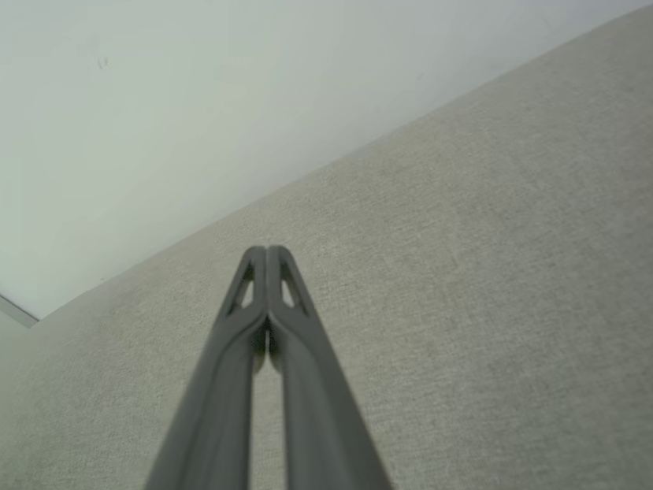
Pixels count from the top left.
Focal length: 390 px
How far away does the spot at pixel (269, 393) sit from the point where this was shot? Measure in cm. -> ~25.1 cm
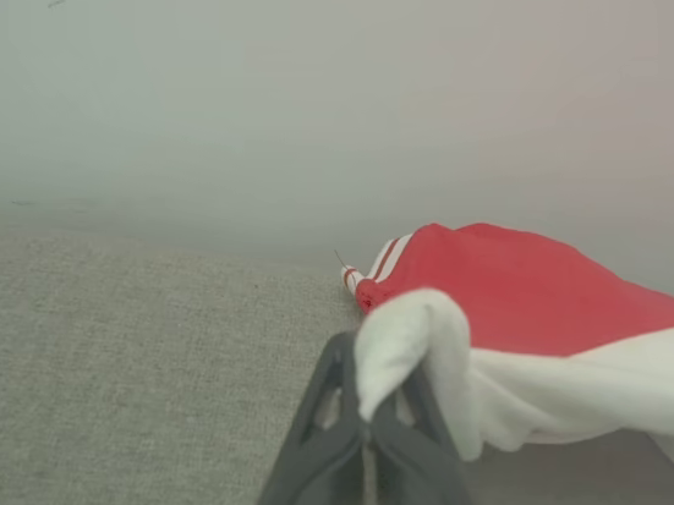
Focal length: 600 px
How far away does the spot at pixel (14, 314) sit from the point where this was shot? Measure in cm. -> ~22.4 cm
